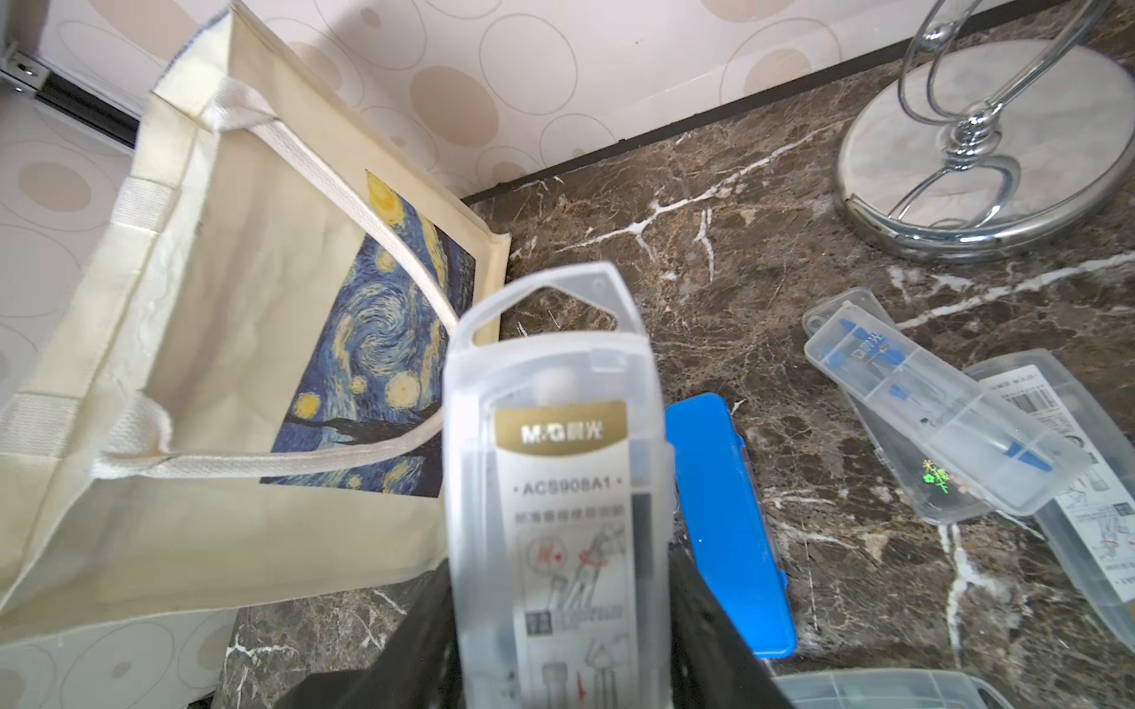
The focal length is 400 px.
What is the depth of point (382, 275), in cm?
29.6
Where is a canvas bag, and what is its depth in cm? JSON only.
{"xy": [143, 525], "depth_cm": 20.1}
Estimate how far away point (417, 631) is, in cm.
7.1
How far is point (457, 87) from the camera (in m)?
0.447
